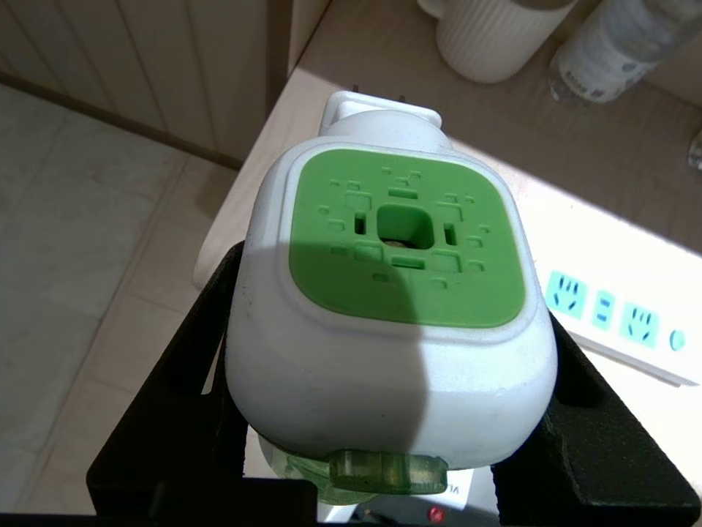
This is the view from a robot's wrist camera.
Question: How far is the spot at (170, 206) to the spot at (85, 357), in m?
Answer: Roughly 0.386m.

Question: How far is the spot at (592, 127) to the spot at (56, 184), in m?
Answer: Roughly 1.099m.

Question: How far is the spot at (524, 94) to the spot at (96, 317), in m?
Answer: Roughly 0.964m.

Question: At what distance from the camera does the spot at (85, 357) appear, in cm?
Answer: That's 99.7cm.

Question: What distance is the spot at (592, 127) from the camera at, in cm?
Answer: Estimated at 44.4cm.

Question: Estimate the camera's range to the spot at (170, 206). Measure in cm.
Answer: Approximately 108.9cm.

